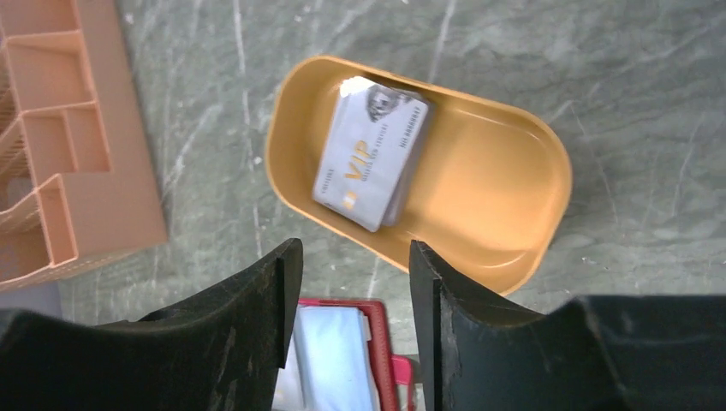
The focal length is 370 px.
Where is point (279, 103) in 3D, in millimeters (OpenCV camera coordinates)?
(-61, -68, 251)

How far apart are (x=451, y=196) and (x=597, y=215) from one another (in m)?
0.080

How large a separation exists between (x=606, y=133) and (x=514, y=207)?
0.060m

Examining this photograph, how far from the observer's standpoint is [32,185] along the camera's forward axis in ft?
1.632

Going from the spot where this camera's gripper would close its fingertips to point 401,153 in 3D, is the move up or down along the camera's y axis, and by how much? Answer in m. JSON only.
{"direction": "up", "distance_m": 0.049}

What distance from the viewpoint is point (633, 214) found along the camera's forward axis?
0.620 ft

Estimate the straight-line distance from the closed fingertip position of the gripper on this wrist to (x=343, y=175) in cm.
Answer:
10.5

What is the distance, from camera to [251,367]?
0.278 ft

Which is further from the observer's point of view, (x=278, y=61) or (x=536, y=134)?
(x=278, y=61)

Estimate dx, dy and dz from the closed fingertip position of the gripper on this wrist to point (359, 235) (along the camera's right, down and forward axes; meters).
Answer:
(-0.001, 0.001, 0.091)

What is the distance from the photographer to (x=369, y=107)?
0.230 metres

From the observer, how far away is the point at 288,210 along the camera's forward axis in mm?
316

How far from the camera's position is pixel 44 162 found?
388 mm

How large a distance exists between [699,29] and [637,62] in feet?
0.082

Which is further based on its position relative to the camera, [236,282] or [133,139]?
[133,139]

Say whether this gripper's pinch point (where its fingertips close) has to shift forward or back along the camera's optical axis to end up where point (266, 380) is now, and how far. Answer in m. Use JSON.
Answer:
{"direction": "back", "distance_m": 0.052}

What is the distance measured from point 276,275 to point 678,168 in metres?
0.193

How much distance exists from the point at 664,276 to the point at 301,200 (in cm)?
21.4

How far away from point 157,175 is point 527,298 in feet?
1.306

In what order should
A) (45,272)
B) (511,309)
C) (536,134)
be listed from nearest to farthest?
1. (511,309)
2. (536,134)
3. (45,272)

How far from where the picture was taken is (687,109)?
0.571 ft

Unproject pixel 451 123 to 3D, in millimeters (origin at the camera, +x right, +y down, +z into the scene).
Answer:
(50, -49, 228)

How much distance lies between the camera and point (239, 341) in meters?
0.077

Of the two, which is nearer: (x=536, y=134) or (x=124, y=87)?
(x=536, y=134)

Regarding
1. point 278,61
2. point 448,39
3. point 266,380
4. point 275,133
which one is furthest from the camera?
point 278,61

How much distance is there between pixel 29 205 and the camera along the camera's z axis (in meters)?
0.424

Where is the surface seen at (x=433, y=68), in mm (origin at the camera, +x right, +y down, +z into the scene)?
(41, -87, 237)
